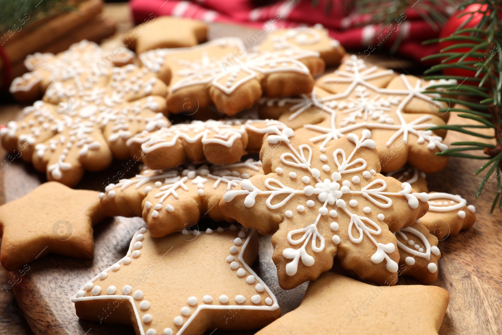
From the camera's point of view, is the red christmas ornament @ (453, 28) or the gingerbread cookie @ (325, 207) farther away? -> red christmas ornament
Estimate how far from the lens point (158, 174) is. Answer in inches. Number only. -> 12
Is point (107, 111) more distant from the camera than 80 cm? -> No.
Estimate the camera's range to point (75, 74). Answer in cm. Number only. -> 39
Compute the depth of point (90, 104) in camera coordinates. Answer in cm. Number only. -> 36
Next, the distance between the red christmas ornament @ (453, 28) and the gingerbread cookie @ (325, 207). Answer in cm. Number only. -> 18
